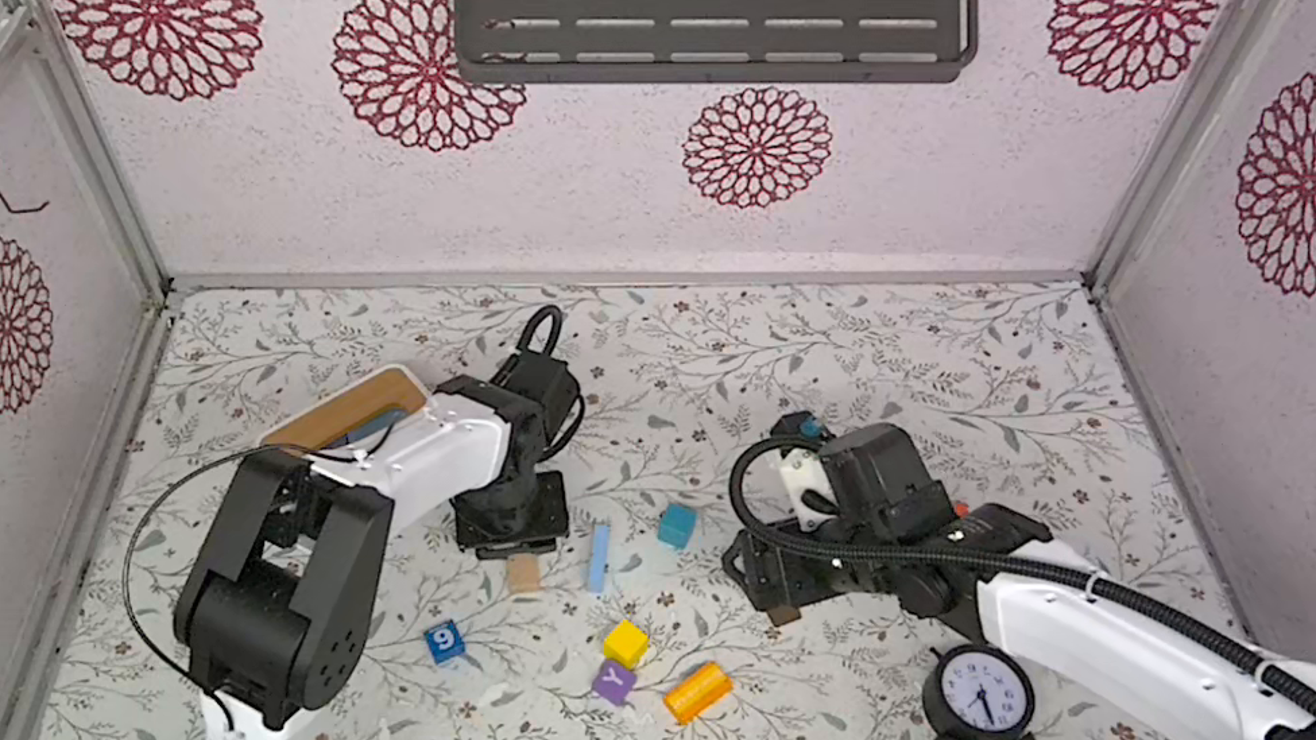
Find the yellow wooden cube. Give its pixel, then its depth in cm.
(627, 646), 91.6 cm
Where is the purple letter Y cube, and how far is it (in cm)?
(612, 681), 90.3 cm
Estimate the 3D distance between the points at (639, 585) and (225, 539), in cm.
49.9
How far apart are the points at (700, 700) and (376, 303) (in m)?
0.615
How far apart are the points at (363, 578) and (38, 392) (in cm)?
65.9
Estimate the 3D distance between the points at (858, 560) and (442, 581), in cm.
43.0
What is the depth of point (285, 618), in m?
0.546
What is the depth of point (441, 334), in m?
1.187
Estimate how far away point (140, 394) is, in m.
1.154
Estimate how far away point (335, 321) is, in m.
1.205
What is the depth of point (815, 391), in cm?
113.5
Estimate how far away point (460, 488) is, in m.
0.700
